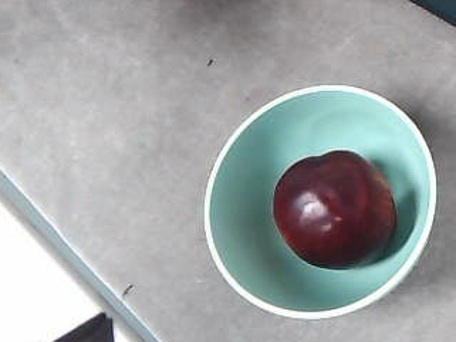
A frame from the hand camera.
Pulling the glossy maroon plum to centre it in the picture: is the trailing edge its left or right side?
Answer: Right.
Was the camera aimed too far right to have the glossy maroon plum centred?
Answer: No.
